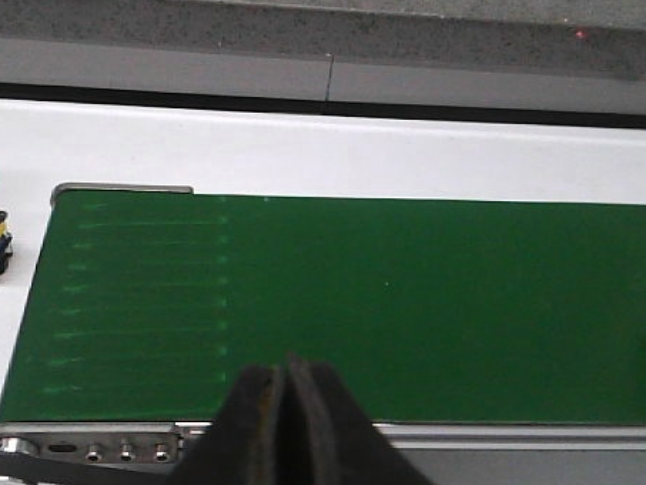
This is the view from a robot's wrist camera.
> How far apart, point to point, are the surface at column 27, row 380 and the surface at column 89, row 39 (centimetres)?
Best guess: 31.4 cm.
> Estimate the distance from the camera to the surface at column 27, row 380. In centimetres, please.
The camera is 30.4 cm from the surface at column 27, row 380.
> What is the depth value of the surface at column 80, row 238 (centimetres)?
It's about 36.7 cm away.
